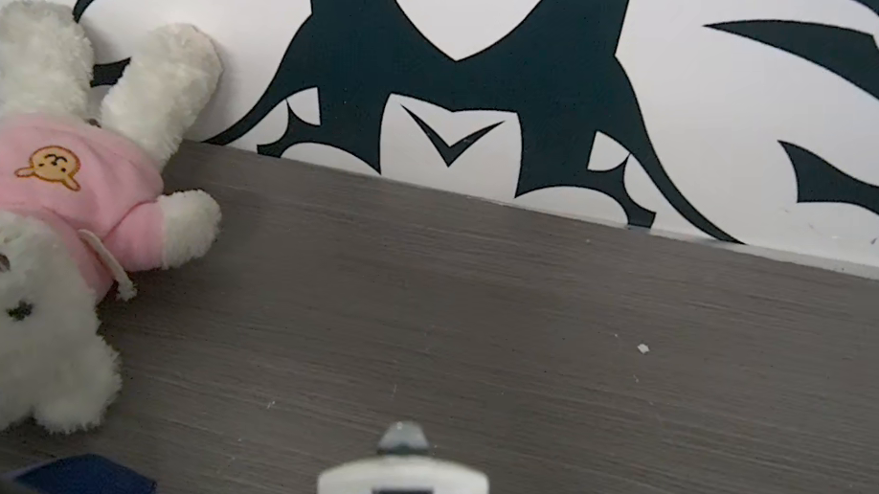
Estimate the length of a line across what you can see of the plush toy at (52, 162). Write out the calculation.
Actual size ≈ 31.0 cm
Opposite edges: (49, 429), (55, 5)
Apparent size = √((55 − 49)² + (429 − 5)²) = 424 px
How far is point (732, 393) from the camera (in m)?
0.44
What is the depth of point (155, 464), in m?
0.40
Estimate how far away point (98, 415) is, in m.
0.41
